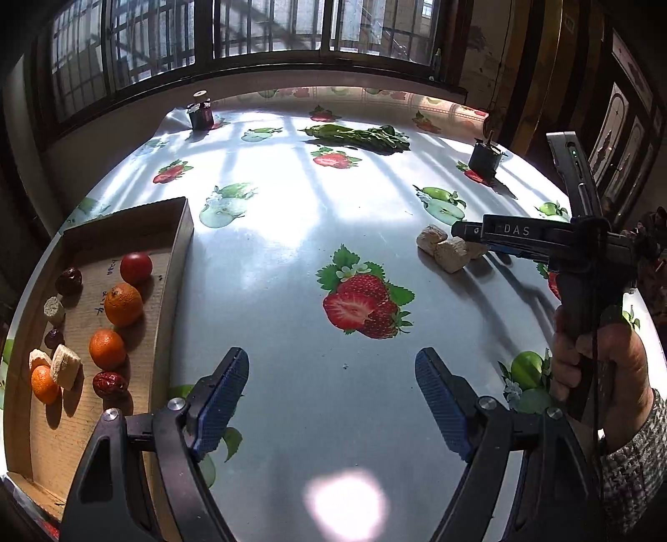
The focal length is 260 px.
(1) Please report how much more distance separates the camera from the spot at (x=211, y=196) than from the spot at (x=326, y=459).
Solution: By about 157 mm.
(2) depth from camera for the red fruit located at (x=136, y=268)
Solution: Approximately 174 mm.
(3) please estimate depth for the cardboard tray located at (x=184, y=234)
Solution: Close to 203 mm.
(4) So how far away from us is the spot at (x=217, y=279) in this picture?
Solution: I'd say 201 mm.
